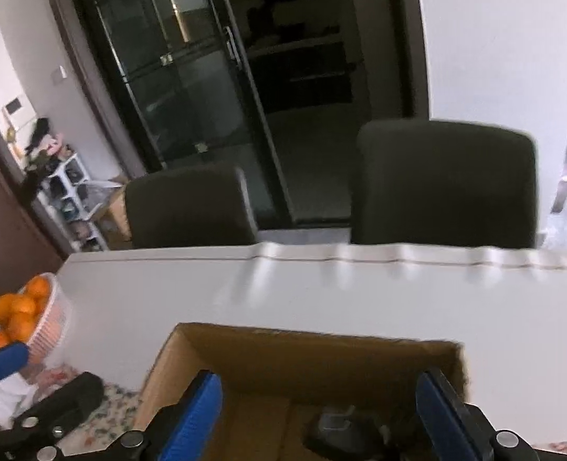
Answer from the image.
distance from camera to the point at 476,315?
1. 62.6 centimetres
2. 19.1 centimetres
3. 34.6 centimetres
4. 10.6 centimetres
3
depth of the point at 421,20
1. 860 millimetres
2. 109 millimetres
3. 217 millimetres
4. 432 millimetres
1
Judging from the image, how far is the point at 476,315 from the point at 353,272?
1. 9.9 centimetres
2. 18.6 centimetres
2
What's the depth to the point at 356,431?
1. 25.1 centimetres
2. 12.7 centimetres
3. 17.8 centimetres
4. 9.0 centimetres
1
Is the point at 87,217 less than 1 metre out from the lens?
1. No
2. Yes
1
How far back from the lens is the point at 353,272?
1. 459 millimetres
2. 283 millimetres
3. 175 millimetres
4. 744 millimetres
1
